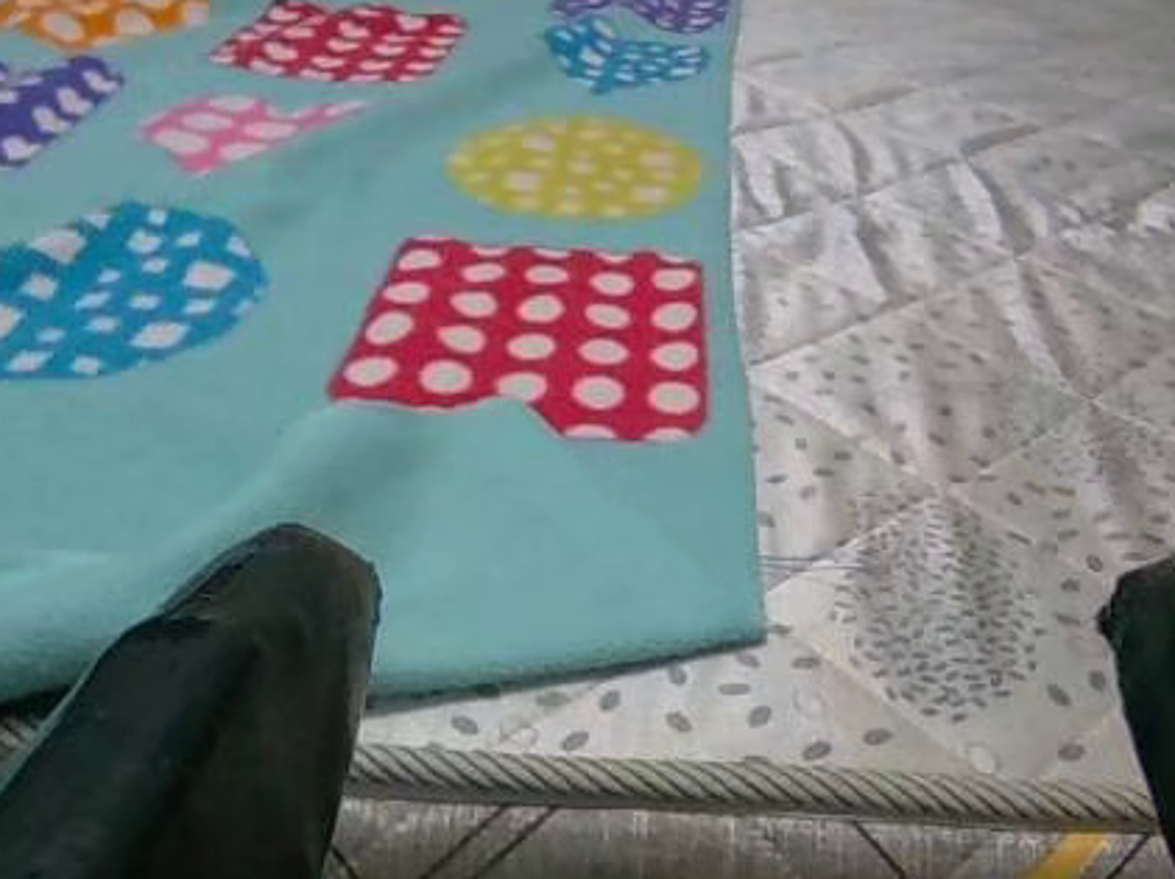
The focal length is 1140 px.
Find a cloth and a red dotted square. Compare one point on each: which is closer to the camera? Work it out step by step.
Cloth: at (274, 221), depth ≈ 51.8 cm
Red dotted square: at (590, 339), depth ≈ 46.8 cm
Depths: 46.8 < 51.8
Answer: red dotted square
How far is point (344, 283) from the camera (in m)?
0.483
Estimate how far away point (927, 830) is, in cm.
29.4
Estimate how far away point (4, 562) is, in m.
0.321
